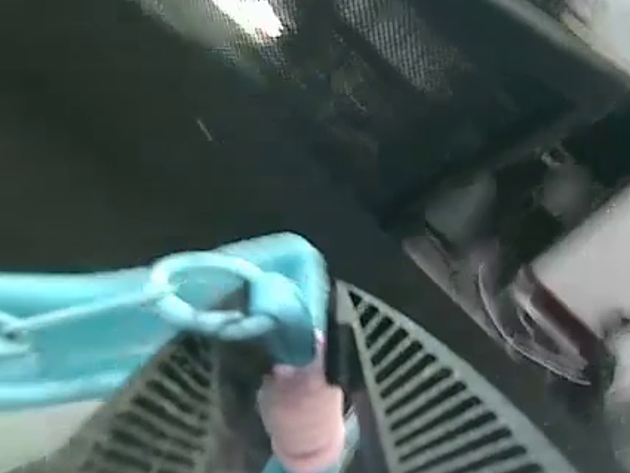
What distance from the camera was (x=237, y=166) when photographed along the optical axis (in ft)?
1.541

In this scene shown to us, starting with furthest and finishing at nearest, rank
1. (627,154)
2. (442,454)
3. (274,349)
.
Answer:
(627,154) → (274,349) → (442,454)

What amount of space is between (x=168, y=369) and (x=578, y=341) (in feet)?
5.039

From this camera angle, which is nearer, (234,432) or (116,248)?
(234,432)

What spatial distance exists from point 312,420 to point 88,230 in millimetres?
275

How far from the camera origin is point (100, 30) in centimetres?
50.1

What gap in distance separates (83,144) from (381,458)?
1.217 ft

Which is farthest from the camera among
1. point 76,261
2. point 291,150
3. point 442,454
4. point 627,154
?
point 627,154

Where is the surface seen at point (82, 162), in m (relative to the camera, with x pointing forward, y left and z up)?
(0.413, 0.138, 0.044)

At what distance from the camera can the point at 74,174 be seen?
40.4cm

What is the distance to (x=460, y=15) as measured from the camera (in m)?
0.435

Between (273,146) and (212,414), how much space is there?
41.2cm

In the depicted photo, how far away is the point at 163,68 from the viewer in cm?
50.3

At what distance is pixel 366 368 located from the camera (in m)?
0.110

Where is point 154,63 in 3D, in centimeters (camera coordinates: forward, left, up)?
(50.4, 11.8, 12.8)

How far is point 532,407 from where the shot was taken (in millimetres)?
444

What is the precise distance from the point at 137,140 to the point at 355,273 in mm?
166

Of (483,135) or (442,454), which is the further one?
(483,135)

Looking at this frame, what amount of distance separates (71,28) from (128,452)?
458 mm

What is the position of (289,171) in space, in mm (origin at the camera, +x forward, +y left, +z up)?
(490, 18, 48)

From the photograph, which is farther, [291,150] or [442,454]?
[291,150]

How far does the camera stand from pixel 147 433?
0.307 feet

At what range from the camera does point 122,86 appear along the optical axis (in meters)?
0.471
